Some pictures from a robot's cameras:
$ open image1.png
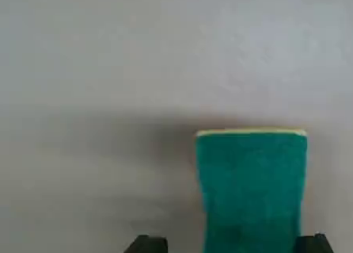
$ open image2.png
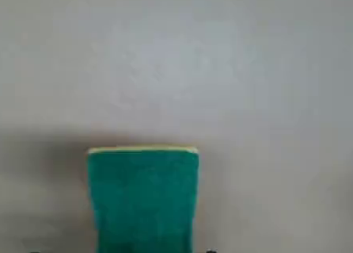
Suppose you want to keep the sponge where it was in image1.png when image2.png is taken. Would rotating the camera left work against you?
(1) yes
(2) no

2

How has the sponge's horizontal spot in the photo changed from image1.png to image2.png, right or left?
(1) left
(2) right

1

